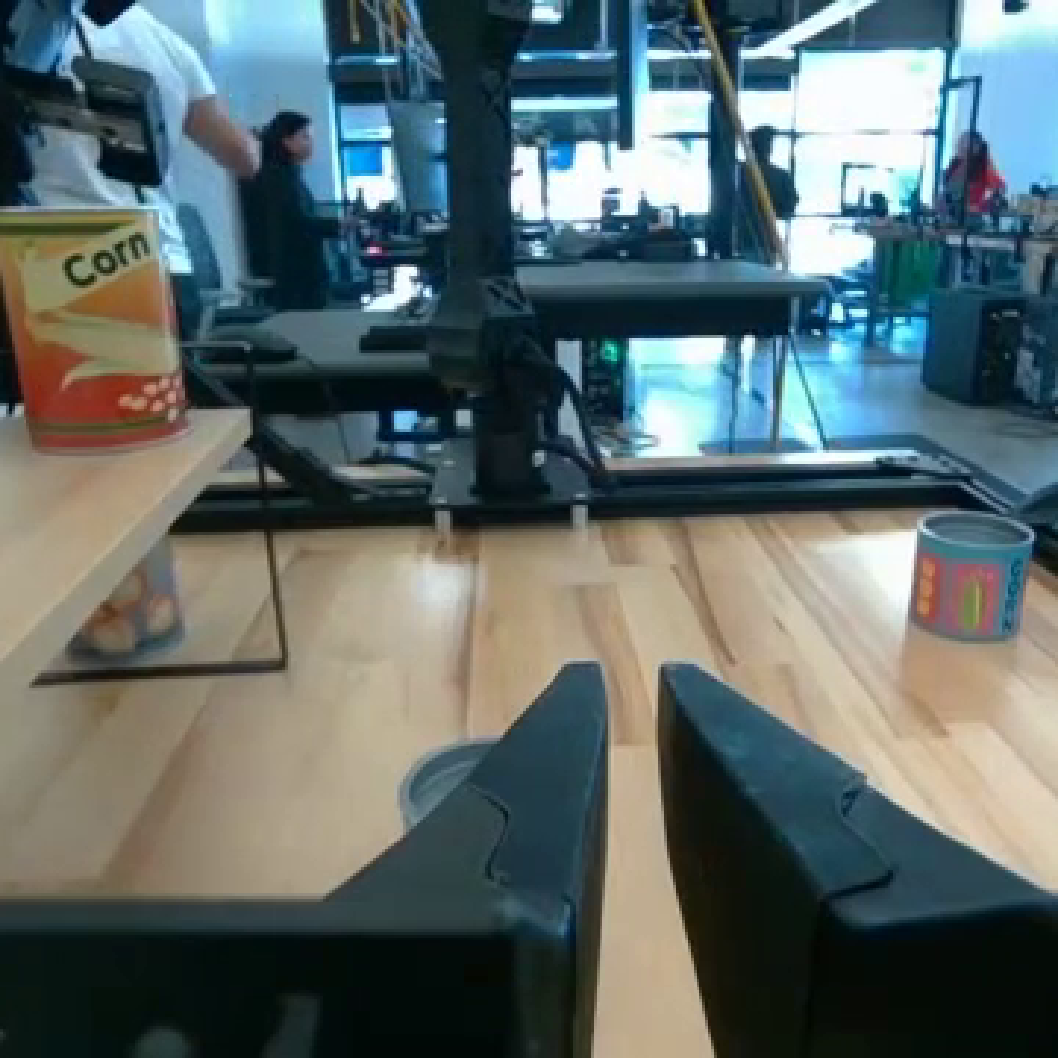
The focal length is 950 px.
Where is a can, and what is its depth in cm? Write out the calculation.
Location: (77, 254)
Endpoints: (13, 337), (172, 309)
Apparent size = √((172 − 13)² + (337 − 309)²) = 161 px
Physical size ≈ 6.4 cm
Distance from the camera = focal length × physical size / apparent size = 950 × 6.4 / 161 = 37.8 cm
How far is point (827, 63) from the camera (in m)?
4.64
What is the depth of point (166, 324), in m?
0.41
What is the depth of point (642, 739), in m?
0.46
